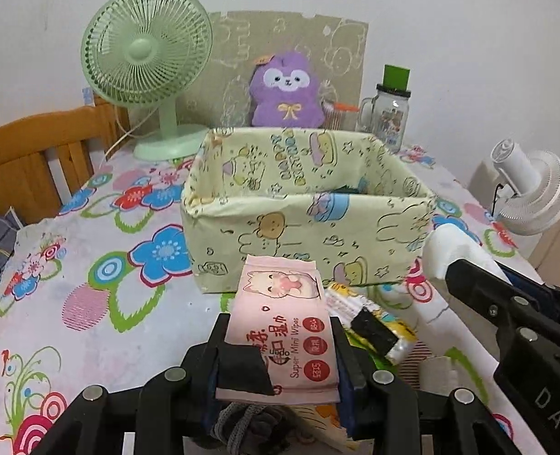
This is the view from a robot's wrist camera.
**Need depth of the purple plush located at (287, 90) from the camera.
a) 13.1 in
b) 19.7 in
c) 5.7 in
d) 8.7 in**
b

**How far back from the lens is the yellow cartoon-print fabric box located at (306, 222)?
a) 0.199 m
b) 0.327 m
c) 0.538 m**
a

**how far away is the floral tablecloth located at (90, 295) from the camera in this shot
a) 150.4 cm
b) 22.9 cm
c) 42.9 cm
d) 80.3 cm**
b

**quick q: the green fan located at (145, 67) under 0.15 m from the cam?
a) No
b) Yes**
a

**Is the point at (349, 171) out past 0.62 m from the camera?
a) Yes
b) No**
b

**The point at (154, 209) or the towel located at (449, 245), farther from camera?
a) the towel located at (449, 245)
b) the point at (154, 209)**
b

